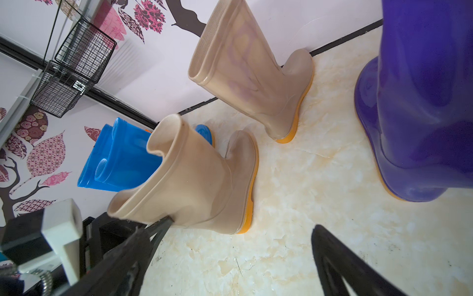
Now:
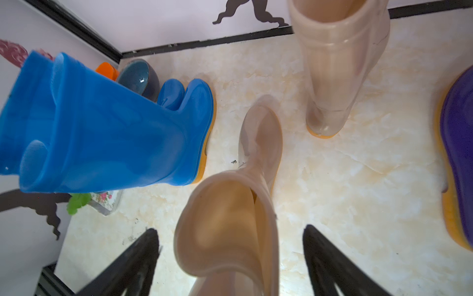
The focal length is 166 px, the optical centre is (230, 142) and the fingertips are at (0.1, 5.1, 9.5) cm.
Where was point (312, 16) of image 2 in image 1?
[194, 74]
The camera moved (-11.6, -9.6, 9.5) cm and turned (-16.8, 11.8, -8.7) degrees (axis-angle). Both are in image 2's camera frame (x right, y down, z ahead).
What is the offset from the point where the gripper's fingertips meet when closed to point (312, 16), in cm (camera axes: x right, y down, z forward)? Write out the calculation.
Same point in image 1: (194, 74)
Lens distortion: small
Without the rotation = (194, 74) rotated by (16.8, -11.8, 8.7) degrees = (163, -11)
Disparity in x = 163 - 312 = -149 px
Pixels from centre = 163 - 230 = -67 px
Depth = (focal length * move right - pixels from centre * move ahead) / disparity = (166 * (-11.6) - (-67) * 9.5) / (-149) = (-1925.6 - (-636.5)) / (-149) = -1289.1 / (-149) = 8.7 cm
Right of the camera ~ 4.3 cm
Down from the camera ~ -6.1 cm
From the fingertips = (right, down, depth) - fingertips = (4.3, -6.1, 8.7) - (0.1, 5.1, 9.5) = (4.2, -11.2, -0.8) cm
Is that point where the fingertips would close? no
